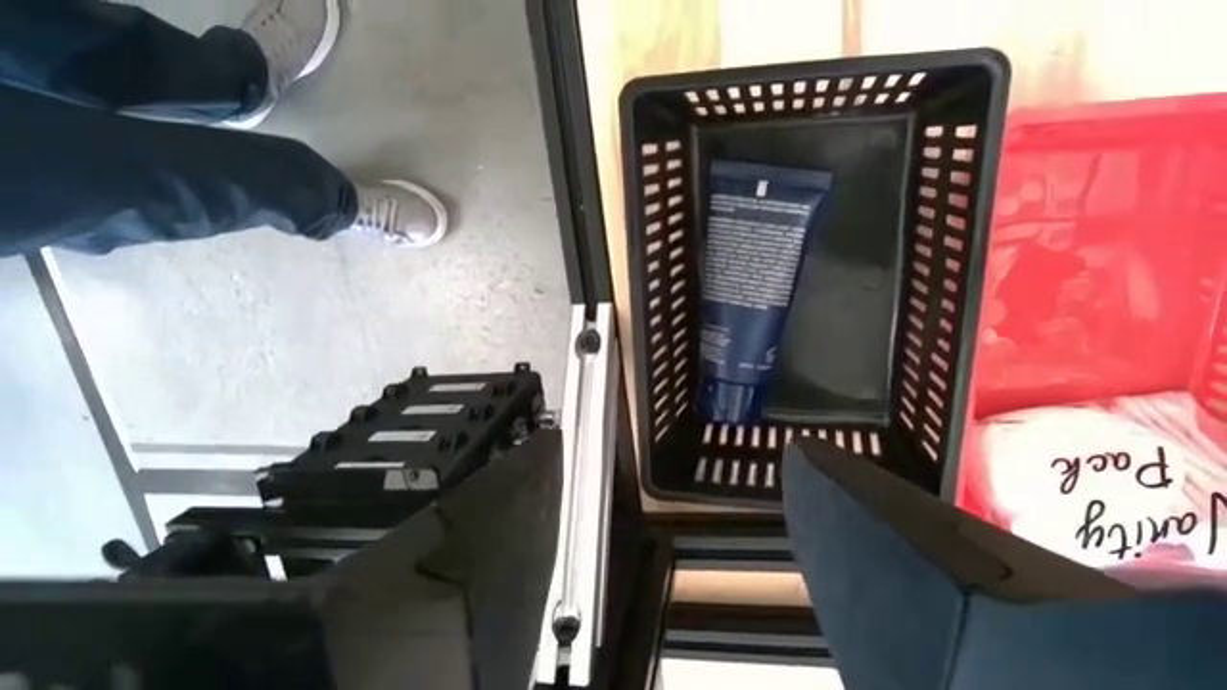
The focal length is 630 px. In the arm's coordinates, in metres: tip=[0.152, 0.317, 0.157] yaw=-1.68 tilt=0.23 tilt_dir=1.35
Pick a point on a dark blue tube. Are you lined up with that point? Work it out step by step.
Dark blue tube: pixel (758, 288)
Spot straight below the gripper: (728, 276)
Gap right in the picture ≈ 0.011 m
Gap up in the picture ≈ -0.004 m
Picture right, in the arm's axes = (cos(yaw), sin(yaw)) = (cos(-1.68), sin(-1.68)) = (-0.109, -0.994)
Picture up, in the arm's axes = (-sin(yaw), cos(yaw)) = (0.994, -0.109)
Move = gap right · picture right + gap up · picture up = 0.011 · (-0.109, -0.994) + (-0.004) · (0.994, -0.109) = (-0.005, -0.010) m
New position = tip + move = (0.152, 0.317) + (-0.005, -0.010) = (0.147, 0.307) m
Length of the move = √((-0.005)² + (-0.010)²) = 0.011 m
Lined up (within 0.02 m)? 0.011 < 0.02, so yes
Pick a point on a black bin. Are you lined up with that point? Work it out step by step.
Black bin: pixel (815, 115)
Spot straight below the gripper: (728, 276)
Gap right in the picture ≈ 0.028 m
Gap up in the picture ≈ 0.059 m
Picture right, in the arm's axes = (cos(yaw), sin(yaw)) = (cos(-1.68), sin(-1.68)) = (-0.109, -0.994)
Picture up, in the arm's axes = (-sin(yaw), cos(yaw)) = (0.994, -0.109)
Move = gap right · picture right + gap up · picture up = 0.028 · (-0.109, -0.994) + 0.059 · (0.994, -0.109) = (0.056, -0.034) m
New position = tip + move = (0.152, 0.317) + (0.056, -0.034) = (0.208, 0.283) m
Length of the move = √(0.056² + (-0.034)²) = 0.066 m
Lined up (within 0.02 m)? 0.066 ≥ 0.02, so no
